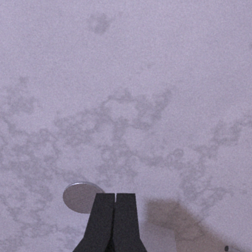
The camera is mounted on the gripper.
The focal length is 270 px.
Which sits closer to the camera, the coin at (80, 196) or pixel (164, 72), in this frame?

pixel (164, 72)

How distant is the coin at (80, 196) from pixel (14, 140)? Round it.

5 cm

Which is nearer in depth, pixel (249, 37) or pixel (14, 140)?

pixel (249, 37)

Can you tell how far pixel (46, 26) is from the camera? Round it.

12 cm

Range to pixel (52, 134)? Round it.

14 cm

